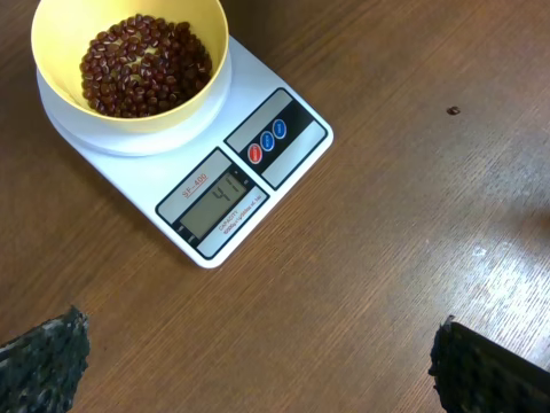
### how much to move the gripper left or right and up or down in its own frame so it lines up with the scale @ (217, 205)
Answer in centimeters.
left 3.6, down 4.9

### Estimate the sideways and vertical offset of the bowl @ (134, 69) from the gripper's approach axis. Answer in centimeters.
left 9.5, up 4.4

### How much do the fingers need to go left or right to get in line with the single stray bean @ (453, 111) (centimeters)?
right 17.2

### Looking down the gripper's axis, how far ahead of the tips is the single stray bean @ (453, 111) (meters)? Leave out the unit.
0.272

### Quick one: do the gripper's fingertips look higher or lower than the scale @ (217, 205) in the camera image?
lower

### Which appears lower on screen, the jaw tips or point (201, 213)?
the jaw tips

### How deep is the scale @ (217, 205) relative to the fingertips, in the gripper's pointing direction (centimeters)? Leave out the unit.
17.9

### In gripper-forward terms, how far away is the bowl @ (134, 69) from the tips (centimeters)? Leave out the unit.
21.4

